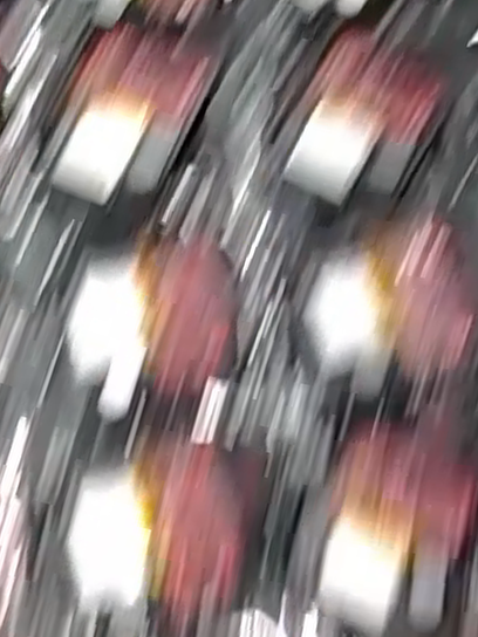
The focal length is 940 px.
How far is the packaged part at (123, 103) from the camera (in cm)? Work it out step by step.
Endpoints: (164, 30), (87, 203)
True span: about 4.7 cm
Span in pixels = sqrt((164 - 87)^2 + (203 - 30)^2) = 189 px
Depth = focal length * true span / span in pixels = 940 * 4.7 / 189 = 23.4 cm
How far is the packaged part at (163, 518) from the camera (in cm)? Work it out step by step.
Endpoints: (68, 527), (249, 527)
True span: about 3.9 cm
Span in pixels = 249 - 68 = 181 px
Depth = focal length * true span / span in pixels = 940 * 3.9 / 181 = 20.3 cm
